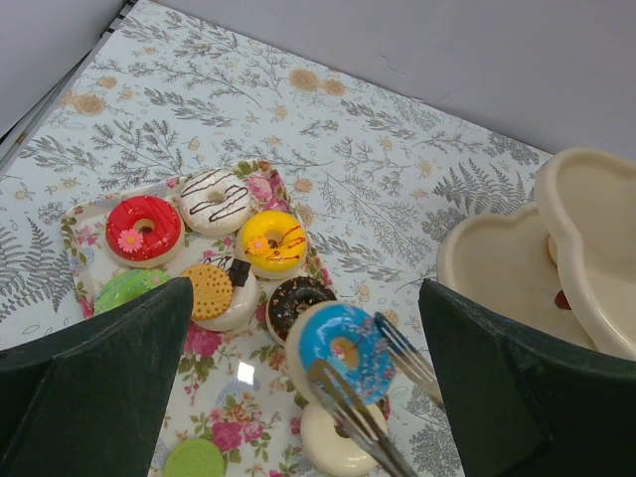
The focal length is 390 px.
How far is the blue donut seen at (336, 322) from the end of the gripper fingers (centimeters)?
11 centimeters

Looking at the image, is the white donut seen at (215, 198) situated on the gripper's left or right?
left

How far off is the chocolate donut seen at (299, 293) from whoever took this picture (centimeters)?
35 centimeters

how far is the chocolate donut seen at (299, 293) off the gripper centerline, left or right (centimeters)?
1 centimeter to the left

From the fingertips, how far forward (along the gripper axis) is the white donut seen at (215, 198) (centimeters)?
19 centimeters

